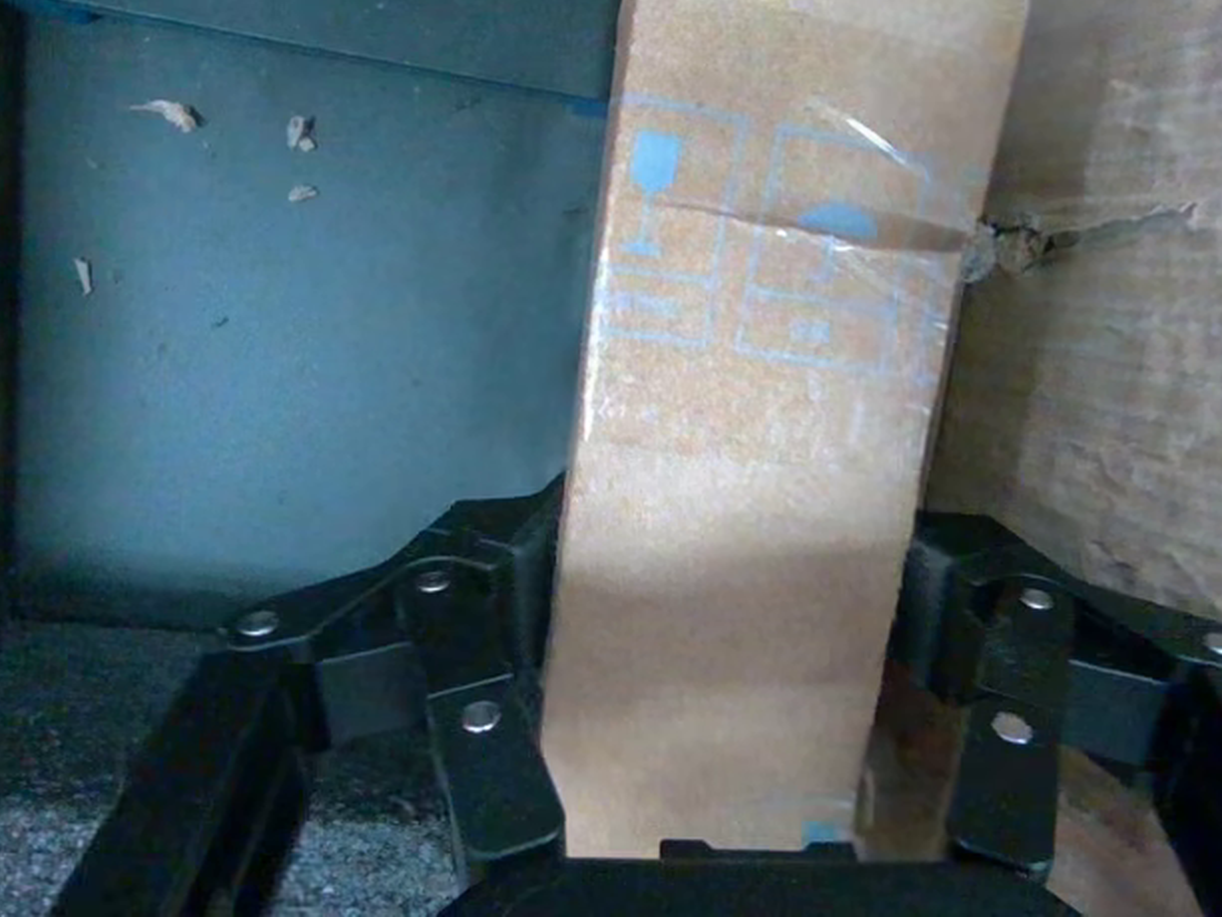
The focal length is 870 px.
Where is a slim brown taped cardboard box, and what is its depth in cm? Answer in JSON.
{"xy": [814, 70], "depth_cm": 11.5}
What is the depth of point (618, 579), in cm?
12.5
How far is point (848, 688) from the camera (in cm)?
13.1
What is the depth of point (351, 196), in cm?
26.8
